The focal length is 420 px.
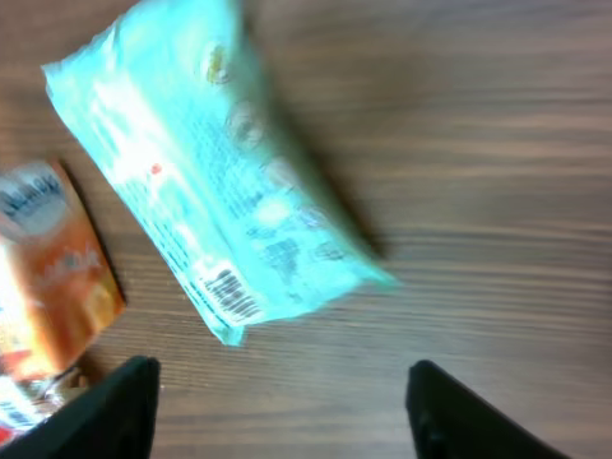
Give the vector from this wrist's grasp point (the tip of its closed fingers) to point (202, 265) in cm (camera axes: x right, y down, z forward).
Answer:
(-3.2, -2.2, 5.2)

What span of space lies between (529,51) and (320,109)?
6.9cm

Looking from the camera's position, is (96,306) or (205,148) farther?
(96,306)

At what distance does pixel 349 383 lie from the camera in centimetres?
19.3

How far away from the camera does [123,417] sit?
0.075 metres

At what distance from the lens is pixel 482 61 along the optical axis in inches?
5.40

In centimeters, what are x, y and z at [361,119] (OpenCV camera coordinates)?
(2.0, -4.0, 14.9)

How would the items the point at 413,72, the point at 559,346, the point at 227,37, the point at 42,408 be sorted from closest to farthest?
the point at 227,37 < the point at 413,72 < the point at 559,346 < the point at 42,408

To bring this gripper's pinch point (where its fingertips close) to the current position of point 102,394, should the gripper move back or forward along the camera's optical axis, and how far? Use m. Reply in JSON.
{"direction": "back", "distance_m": 0.024}

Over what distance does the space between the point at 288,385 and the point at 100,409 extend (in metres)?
0.143

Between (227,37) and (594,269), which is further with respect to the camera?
(594,269)

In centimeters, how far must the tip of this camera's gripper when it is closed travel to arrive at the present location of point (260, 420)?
13.3

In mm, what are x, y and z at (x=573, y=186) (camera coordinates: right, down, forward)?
(93, -15, 148)

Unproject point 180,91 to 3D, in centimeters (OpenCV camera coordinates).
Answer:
(-3.8, -4.2, 12.2)

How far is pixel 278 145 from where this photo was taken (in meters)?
0.133

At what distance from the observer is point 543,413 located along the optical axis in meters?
0.183

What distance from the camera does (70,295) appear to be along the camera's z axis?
163mm

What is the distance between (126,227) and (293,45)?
105 mm

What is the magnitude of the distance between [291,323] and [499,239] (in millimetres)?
92

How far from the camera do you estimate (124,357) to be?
0.687 feet

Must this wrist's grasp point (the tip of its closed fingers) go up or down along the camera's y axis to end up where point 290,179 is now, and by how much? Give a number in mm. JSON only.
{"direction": "up", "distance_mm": 51}

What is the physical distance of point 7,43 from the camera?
0.158 metres

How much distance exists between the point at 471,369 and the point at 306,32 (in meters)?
0.151

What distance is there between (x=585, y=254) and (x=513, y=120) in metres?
0.058

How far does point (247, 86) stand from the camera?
5.08 inches

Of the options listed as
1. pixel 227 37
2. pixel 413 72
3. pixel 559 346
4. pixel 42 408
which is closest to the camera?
pixel 227 37
